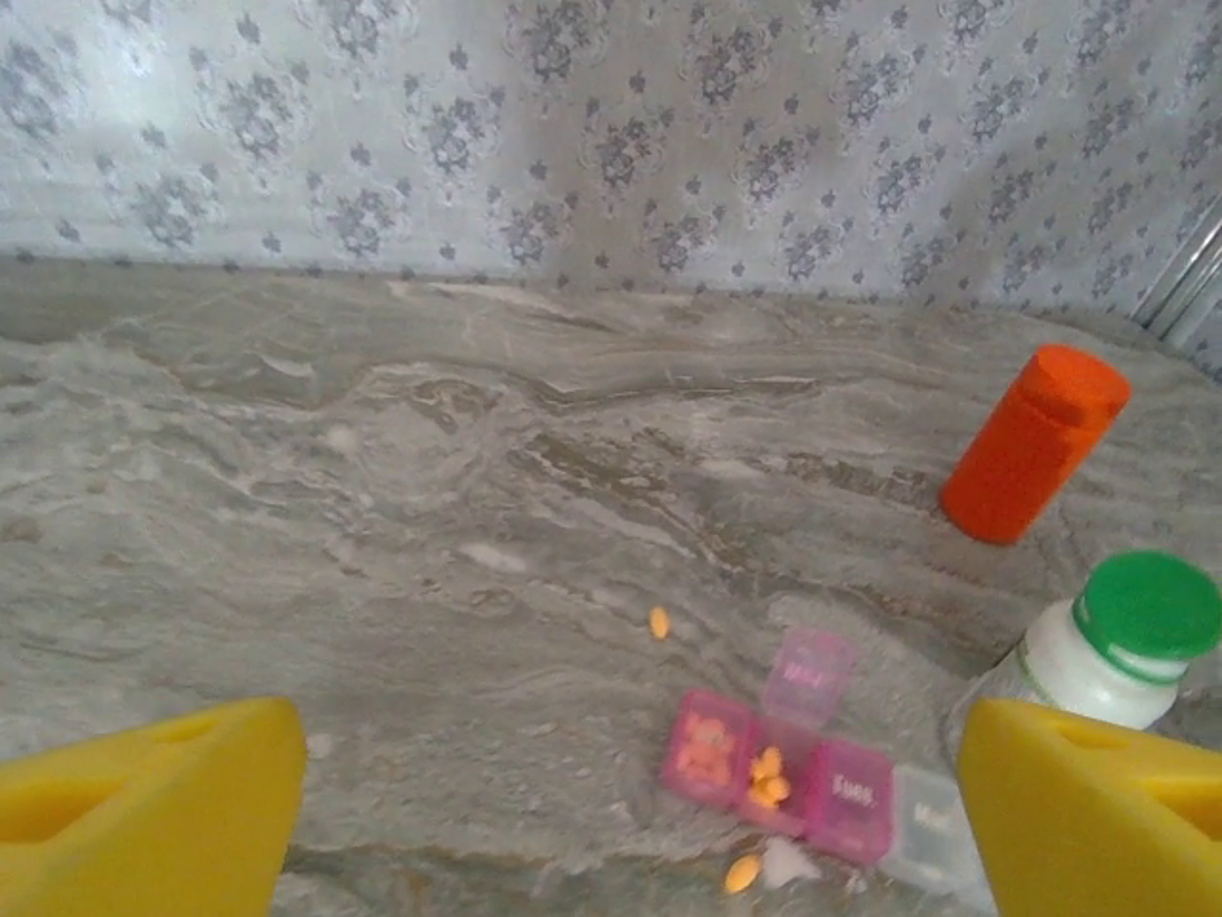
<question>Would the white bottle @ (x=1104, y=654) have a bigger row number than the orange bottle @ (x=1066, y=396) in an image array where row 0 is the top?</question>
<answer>Yes.</answer>
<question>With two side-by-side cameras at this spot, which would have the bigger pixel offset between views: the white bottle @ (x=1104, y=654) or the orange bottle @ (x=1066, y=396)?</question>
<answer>The white bottle.</answer>
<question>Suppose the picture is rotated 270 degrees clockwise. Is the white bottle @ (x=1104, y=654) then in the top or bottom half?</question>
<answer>Top.</answer>
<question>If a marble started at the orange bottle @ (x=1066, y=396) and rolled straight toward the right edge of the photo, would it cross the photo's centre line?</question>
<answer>No.</answer>
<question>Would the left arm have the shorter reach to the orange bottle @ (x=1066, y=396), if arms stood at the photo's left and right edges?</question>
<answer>No.</answer>
